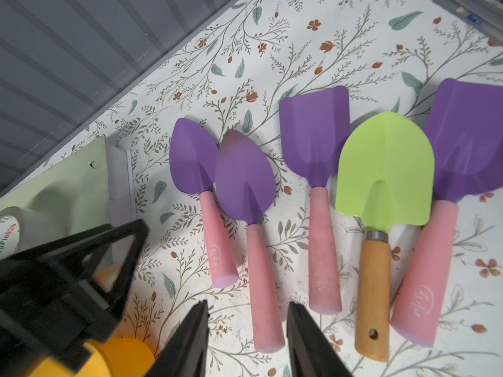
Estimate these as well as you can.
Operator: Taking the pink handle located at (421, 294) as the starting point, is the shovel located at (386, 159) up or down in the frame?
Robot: up
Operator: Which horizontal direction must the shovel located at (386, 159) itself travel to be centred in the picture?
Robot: left
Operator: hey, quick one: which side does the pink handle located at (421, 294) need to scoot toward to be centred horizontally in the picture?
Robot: left
